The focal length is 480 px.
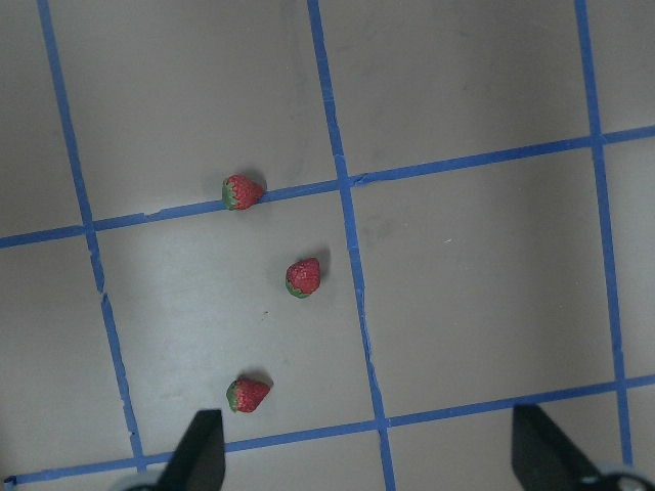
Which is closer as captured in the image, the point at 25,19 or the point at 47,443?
the point at 25,19

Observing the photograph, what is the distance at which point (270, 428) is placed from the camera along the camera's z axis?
47.1 centimetres

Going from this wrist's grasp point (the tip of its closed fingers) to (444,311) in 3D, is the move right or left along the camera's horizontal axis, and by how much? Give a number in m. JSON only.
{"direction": "right", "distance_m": 0.099}

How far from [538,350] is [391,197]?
20.7 cm

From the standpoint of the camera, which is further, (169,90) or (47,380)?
(47,380)

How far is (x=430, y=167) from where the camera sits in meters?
0.442

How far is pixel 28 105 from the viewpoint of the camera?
43.5 cm

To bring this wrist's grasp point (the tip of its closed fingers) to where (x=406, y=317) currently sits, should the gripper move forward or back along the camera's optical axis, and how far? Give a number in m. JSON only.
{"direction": "forward", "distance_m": 0.298}

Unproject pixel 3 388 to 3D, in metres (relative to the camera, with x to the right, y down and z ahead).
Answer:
(-0.320, 0.139, 0.465)

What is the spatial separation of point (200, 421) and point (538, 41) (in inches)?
17.26

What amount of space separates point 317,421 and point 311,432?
0.49 inches

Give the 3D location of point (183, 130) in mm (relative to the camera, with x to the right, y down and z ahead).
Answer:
(-134, -108, 438)

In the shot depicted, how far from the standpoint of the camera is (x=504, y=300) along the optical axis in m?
0.456

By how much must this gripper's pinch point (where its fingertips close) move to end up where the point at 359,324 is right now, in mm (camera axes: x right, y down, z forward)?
(18, 17, 299)

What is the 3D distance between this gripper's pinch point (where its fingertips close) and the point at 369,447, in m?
0.345

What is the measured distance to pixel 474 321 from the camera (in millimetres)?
458

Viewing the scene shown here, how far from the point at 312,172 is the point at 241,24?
147 millimetres

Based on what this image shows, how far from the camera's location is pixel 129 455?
0.473m

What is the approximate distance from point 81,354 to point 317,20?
386 mm

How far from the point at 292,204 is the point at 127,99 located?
0.178 m

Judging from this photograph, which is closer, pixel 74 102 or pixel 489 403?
pixel 74 102

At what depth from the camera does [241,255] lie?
0.452m

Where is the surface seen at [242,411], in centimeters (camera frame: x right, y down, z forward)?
(-8.0, 15.3, 44.0)

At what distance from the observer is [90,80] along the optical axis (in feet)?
1.421

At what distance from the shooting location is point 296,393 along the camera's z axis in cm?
46.7
